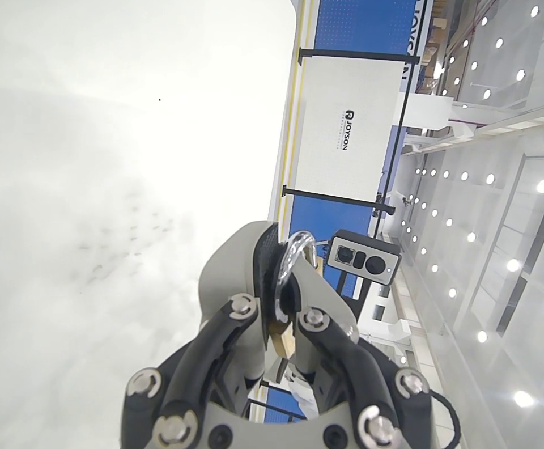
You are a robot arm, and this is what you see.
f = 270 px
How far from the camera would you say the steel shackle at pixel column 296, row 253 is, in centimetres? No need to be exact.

11 centimetres

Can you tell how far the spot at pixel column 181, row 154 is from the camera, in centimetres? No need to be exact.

30 centimetres

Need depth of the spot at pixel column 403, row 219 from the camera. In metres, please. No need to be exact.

6.53 metres

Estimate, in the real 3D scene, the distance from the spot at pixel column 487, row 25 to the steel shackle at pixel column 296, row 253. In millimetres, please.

7285 millimetres

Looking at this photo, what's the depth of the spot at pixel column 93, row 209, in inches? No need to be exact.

8 inches

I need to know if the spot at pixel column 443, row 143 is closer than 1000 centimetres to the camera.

yes

